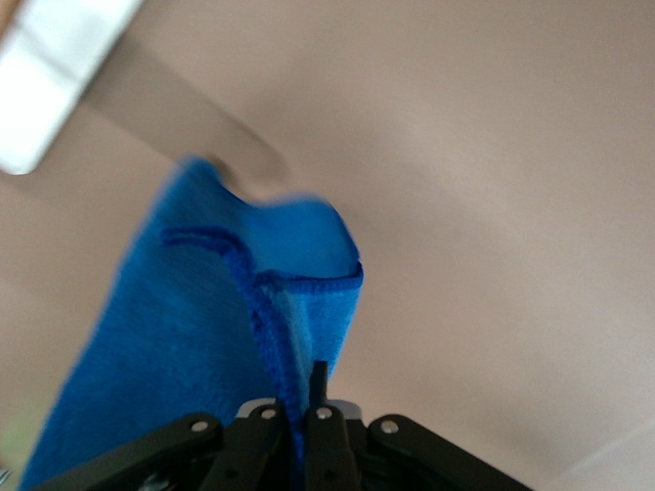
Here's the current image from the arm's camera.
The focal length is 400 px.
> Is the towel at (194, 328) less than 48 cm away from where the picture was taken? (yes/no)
yes
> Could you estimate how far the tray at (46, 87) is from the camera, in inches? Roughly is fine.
about 13 in
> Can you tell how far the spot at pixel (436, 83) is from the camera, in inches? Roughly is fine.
about 15 in
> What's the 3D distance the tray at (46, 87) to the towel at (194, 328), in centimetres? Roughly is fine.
about 25 cm
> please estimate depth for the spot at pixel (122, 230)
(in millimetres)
about 402 mm
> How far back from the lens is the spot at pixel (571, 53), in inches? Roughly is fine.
about 15 in
